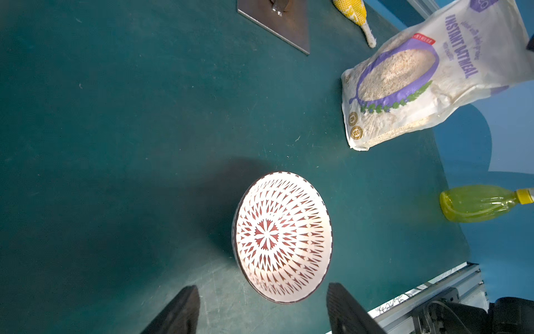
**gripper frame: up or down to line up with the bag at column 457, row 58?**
Up.

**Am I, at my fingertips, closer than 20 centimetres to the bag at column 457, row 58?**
No.

